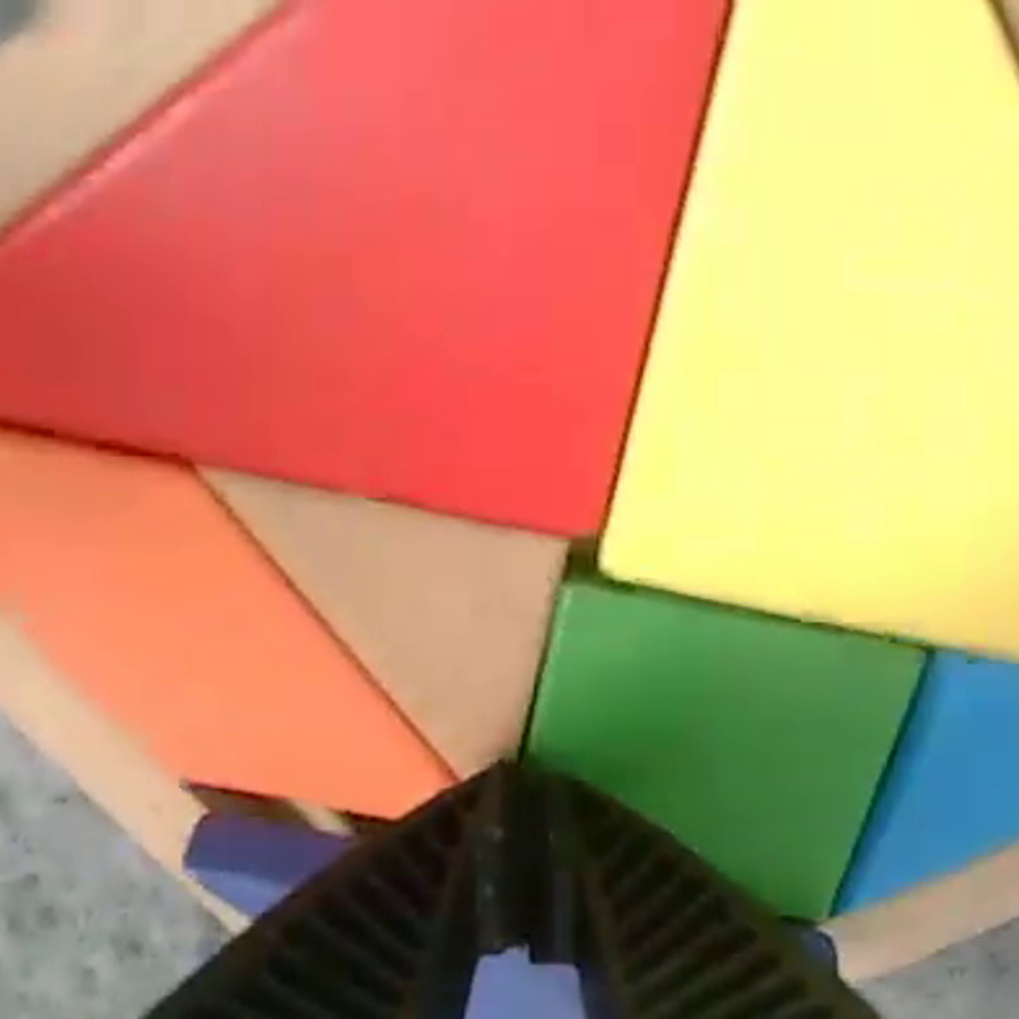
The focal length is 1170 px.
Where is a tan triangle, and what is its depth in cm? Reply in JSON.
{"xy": [413, 584], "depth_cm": 11.6}
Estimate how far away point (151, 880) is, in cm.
14.5
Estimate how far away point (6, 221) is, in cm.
10.2
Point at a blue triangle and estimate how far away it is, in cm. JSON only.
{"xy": [1012, 750], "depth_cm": 12.1}
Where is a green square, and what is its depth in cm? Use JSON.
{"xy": [724, 740], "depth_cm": 12.1}
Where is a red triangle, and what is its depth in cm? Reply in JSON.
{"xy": [338, 260], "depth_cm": 10.2}
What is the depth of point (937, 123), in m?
0.095
